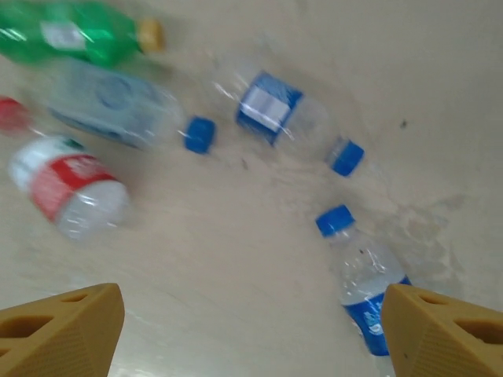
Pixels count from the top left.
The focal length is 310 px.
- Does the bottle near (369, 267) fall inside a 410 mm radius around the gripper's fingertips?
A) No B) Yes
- B)
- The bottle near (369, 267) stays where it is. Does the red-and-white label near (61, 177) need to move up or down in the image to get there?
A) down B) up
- A)
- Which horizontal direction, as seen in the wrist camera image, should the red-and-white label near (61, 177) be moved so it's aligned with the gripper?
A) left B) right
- B)
